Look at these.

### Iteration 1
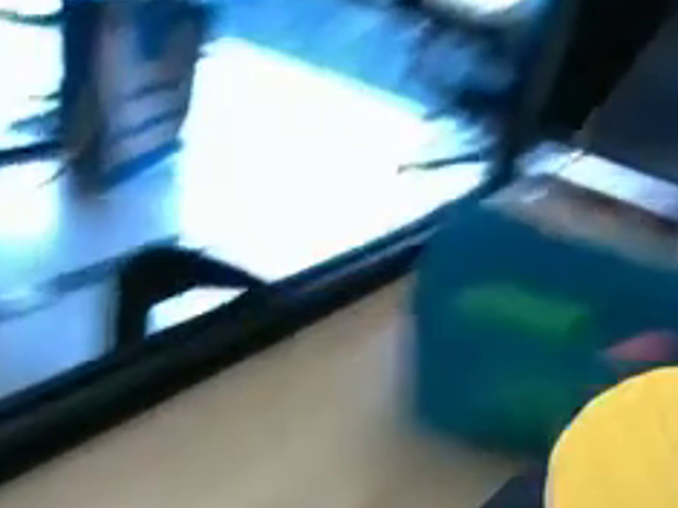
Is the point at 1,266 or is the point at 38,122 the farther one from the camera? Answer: point at 38,122

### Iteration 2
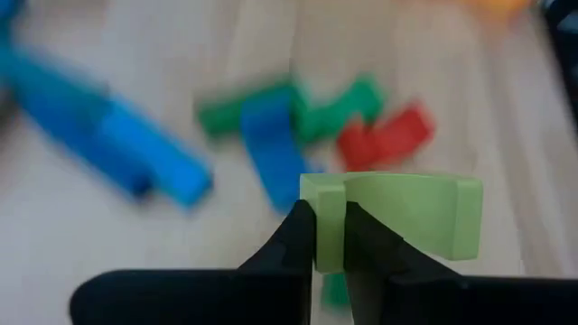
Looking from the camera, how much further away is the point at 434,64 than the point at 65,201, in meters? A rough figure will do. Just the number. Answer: 0.1
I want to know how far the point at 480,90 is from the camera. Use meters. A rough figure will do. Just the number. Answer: 0.3
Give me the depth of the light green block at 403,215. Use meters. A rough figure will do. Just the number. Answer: 0.1
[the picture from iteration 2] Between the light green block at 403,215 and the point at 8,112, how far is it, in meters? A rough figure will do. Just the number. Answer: 0.2
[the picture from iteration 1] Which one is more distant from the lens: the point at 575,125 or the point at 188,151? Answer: point at 188,151
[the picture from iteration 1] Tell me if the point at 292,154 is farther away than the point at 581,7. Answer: yes
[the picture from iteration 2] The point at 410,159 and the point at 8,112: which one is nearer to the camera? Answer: point at 8,112
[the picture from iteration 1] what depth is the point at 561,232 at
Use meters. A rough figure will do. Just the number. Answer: 0.5
